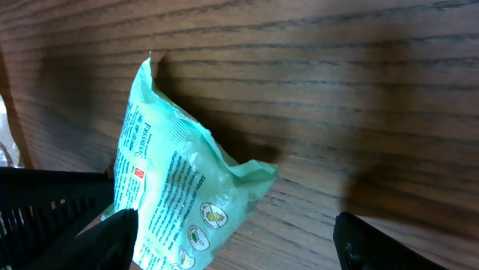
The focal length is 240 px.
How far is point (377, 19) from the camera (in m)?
0.080
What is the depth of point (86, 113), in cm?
16.0
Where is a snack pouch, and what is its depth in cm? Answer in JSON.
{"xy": [193, 192], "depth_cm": 11.2}
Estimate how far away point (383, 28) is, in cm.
8.0
